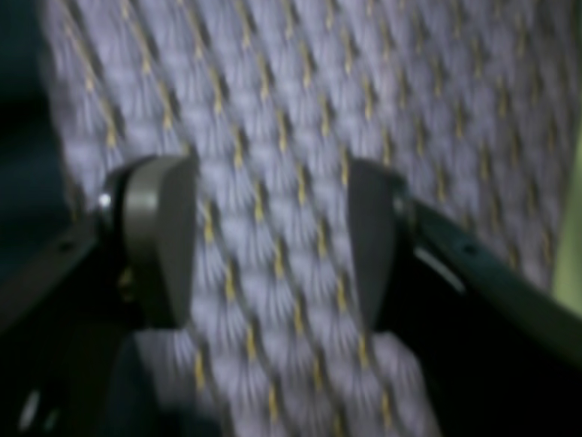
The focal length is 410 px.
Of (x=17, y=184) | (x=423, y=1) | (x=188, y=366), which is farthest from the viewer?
(x=423, y=1)

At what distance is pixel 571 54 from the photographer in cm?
27.6

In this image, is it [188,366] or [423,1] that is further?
[423,1]

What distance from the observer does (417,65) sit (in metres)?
0.245

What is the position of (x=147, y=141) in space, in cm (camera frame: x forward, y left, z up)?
(18.9, 6.7, 3.6)

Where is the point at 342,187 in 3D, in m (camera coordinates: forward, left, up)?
(0.223, -0.027, 0.016)

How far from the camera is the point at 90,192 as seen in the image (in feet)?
0.582

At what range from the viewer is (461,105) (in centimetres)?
24.8

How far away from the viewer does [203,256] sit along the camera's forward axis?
0.195 meters

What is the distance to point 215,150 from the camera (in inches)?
7.93

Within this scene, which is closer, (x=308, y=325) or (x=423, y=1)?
(x=308, y=325)

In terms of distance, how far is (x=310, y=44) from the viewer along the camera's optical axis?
22.6 cm

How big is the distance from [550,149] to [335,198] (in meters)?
0.143

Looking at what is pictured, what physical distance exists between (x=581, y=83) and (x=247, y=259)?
251 millimetres

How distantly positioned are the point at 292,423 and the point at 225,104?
16.0 cm

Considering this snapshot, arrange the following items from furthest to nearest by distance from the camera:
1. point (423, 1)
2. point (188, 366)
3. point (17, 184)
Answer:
point (423, 1), point (188, 366), point (17, 184)

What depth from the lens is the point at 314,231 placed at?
215mm

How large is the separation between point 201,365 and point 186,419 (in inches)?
0.95

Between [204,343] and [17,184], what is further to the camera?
[204,343]

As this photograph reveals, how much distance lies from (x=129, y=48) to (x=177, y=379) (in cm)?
15.5

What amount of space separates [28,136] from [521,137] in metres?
0.265

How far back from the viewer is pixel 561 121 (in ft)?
0.861

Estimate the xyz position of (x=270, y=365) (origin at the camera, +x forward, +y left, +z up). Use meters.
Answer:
(0.200, 0.010, -0.072)
